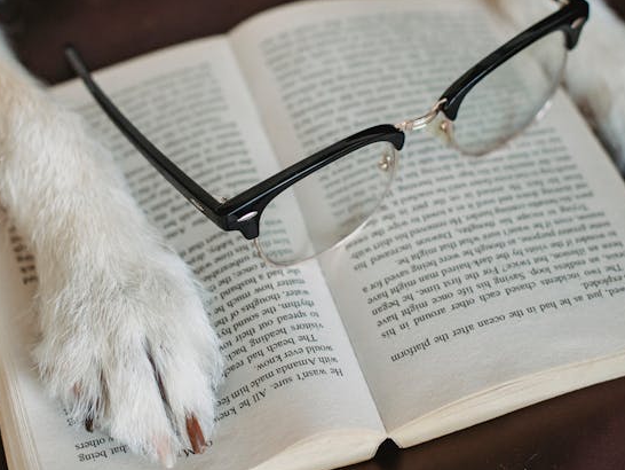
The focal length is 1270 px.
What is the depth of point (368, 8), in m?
0.461
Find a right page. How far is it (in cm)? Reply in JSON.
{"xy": [469, 226], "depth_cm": 39.8}
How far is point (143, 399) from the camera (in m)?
0.356
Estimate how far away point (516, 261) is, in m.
0.389
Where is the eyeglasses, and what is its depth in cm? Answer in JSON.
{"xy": [373, 154], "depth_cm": 40.2}
